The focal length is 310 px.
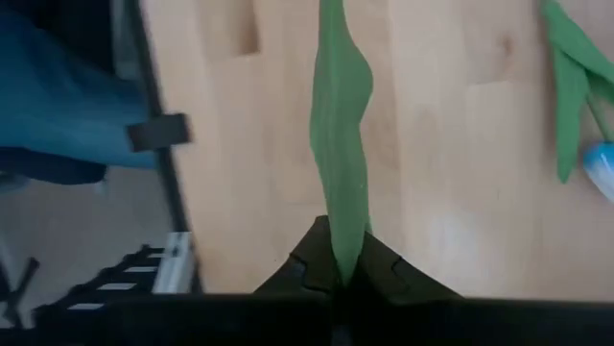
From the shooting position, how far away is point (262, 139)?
0.813ft

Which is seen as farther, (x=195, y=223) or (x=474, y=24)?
(x=195, y=223)

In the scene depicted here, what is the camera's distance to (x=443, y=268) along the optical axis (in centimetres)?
24.2

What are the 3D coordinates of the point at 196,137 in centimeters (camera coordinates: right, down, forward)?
(-9.4, -3.1, 25.9)

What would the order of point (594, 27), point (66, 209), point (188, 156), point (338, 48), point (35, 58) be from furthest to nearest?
point (66, 209)
point (35, 58)
point (188, 156)
point (594, 27)
point (338, 48)

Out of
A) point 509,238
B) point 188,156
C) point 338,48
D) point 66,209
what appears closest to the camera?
point 338,48

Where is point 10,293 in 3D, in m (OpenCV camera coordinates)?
(-1.486, 0.590, 1.531)

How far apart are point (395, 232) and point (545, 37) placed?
16.3 centimetres

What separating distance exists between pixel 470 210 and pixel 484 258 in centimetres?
4.0

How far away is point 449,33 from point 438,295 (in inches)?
7.89

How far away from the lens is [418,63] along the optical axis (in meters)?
0.212

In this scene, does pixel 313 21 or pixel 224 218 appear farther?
pixel 224 218

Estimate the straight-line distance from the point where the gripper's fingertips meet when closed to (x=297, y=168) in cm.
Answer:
14.1

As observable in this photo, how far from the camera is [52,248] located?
141.3 cm

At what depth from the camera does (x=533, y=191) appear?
216mm

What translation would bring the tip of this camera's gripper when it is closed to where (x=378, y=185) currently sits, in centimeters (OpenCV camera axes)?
(4.3, -1.1, 12.8)

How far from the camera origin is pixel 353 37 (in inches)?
8.52

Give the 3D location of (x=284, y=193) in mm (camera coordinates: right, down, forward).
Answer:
(-20, 16, 255)

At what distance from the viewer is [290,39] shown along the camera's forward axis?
226 mm

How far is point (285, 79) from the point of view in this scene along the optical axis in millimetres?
233

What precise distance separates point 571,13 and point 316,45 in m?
0.160

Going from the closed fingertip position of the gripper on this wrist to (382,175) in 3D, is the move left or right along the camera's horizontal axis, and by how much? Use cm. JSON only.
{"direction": "right", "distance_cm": 4.5}

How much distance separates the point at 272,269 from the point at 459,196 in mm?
164

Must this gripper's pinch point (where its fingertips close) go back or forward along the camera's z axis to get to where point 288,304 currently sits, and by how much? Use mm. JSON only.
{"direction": "back", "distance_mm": 75}

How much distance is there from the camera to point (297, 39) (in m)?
0.225

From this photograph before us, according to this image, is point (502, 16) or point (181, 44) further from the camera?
point (181, 44)

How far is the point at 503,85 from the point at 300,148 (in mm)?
147
